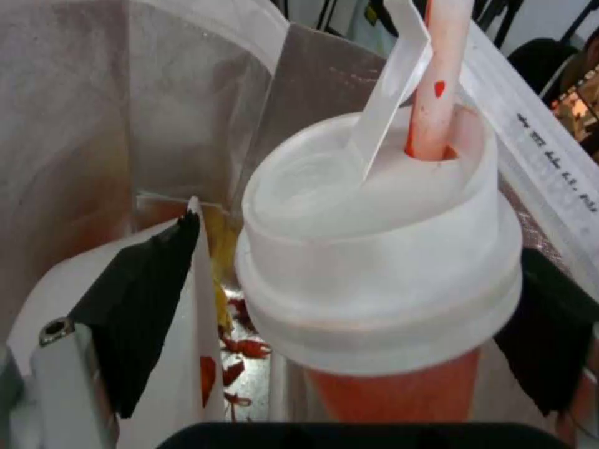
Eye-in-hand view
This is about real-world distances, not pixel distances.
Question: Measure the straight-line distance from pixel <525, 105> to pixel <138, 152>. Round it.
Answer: 0.30 meters.

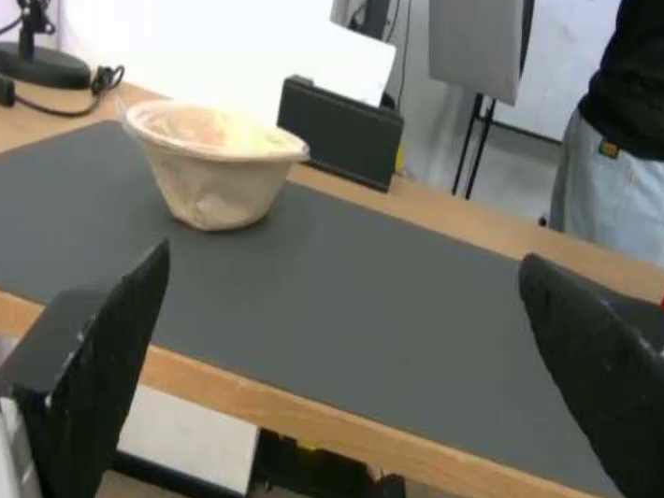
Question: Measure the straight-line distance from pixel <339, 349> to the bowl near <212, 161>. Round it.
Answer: 0.16 meters.

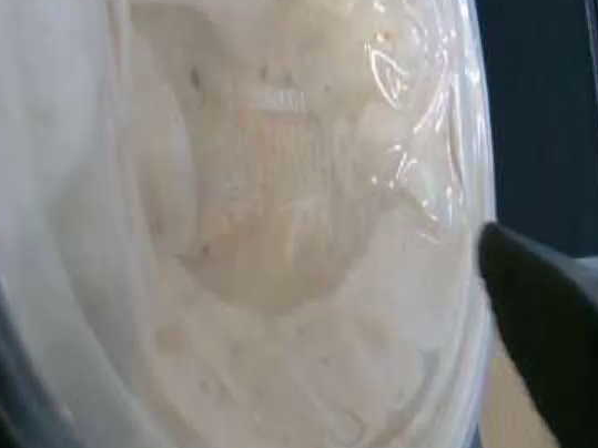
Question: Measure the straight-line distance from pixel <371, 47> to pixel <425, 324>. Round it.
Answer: 0.07 meters.

